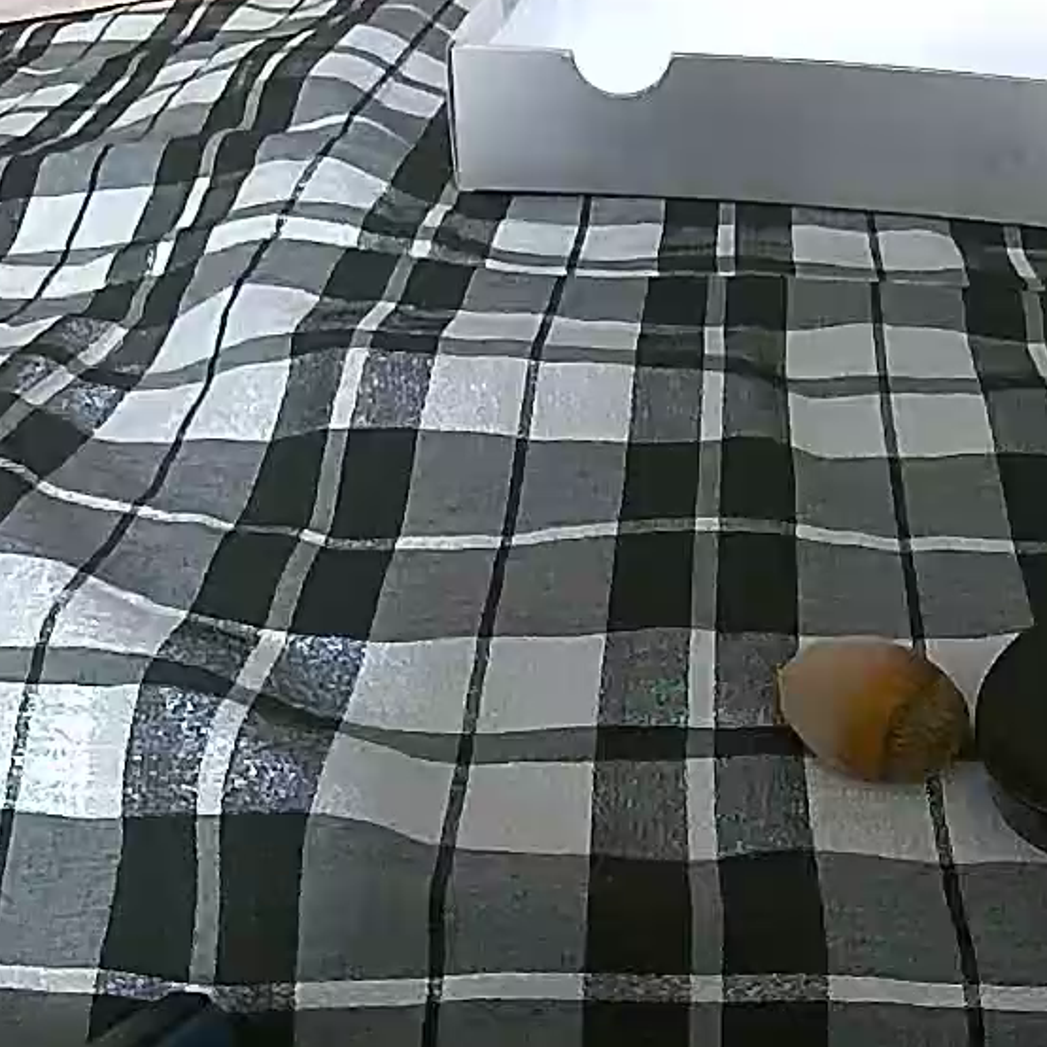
Prompt: If a crop mistakenly cut the acorn out of the photo, which half was removed, left or right?
Response: Right

Prompt: To centre the acorn in the frame, would a right or left pan of the camera help?
Response: Right

